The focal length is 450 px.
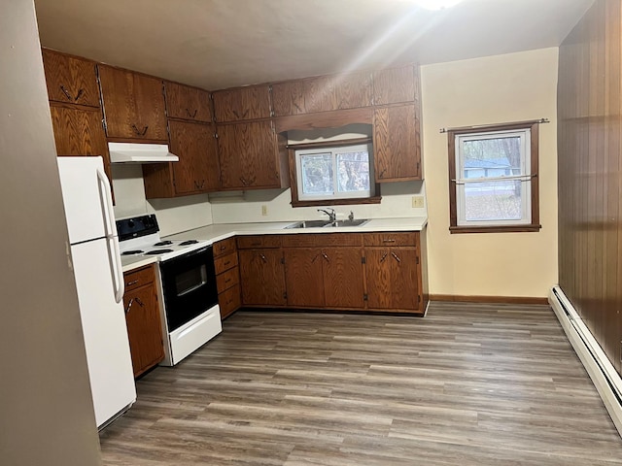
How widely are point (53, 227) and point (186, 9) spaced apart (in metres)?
1.99

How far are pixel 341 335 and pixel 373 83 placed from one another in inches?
90.0

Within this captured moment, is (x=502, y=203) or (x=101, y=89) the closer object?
(x=101, y=89)

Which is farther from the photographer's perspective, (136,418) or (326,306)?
(326,306)

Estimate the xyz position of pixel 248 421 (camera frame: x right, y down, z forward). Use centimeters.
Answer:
(-36, 108, 257)

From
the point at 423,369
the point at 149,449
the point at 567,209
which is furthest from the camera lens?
the point at 567,209

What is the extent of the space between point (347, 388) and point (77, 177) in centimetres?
201

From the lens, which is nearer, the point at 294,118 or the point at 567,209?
the point at 567,209

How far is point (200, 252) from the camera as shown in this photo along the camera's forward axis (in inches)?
148

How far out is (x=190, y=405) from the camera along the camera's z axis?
2805 mm

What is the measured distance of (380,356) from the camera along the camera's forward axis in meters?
3.31

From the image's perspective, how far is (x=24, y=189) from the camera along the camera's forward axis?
799mm

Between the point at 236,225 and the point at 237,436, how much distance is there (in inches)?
109

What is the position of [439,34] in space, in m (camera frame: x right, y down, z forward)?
(0.91, -1.41, 3.18)

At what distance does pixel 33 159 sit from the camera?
32.2 inches

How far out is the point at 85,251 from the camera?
242cm

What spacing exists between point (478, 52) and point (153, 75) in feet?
9.13

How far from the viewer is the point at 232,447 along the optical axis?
7.70 feet

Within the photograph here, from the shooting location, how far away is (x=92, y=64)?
3193 millimetres

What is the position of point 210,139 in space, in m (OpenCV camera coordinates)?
(-1.03, -0.96, 4.61)

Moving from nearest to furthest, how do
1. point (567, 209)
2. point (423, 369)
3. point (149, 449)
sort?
point (149, 449) < point (423, 369) < point (567, 209)

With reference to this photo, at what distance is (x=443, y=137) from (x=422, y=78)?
59cm

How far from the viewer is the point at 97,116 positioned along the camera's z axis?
3227 mm
